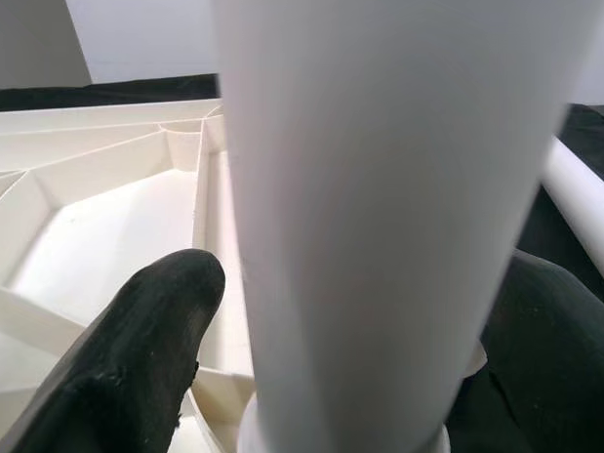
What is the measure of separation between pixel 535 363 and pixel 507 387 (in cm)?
1.1

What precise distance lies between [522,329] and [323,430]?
1.60 inches

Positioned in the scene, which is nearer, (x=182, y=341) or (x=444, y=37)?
(x=444, y=37)

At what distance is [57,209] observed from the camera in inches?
11.74

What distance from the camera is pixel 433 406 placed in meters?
0.073

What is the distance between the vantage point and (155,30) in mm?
495

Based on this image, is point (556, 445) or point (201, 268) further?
point (201, 268)

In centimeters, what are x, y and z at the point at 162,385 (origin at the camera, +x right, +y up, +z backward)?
(-2.4, -2.7, -6.7)

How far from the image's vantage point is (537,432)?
2.71 inches

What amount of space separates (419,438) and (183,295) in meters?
0.052

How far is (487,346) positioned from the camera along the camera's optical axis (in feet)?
0.269

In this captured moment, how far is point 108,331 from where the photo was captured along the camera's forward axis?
63 mm

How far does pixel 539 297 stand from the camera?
6.9 cm

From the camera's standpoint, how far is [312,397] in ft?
0.218

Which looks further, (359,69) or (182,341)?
(182,341)

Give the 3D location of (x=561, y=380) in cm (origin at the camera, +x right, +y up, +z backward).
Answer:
(4.2, -2.5, -6.3)

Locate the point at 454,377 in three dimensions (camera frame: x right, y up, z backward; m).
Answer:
(0.029, -0.029, -0.075)

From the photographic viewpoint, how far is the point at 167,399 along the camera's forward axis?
0.225ft

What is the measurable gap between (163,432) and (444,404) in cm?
5.3

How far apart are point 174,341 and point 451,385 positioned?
0.053 meters
